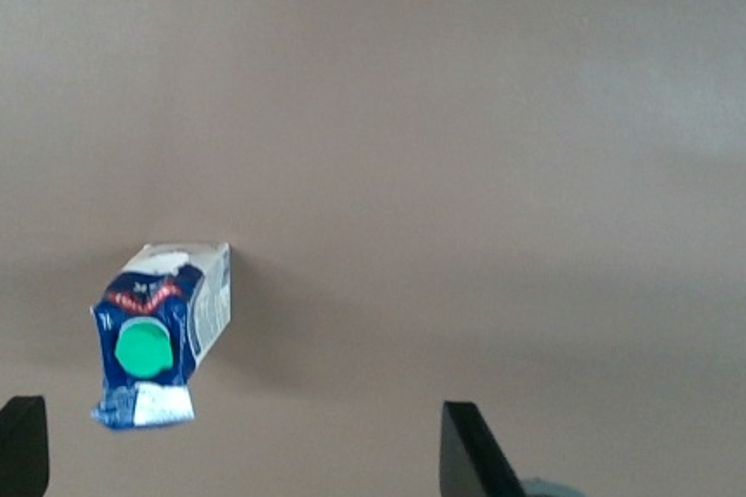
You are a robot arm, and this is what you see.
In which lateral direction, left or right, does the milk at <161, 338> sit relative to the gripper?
Left!
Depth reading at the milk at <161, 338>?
Maybe 39.6cm.
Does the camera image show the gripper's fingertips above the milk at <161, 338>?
No.
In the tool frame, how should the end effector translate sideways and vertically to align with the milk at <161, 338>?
You'd move 6.6cm to the left and 6.4cm down.
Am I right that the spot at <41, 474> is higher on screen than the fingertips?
No.
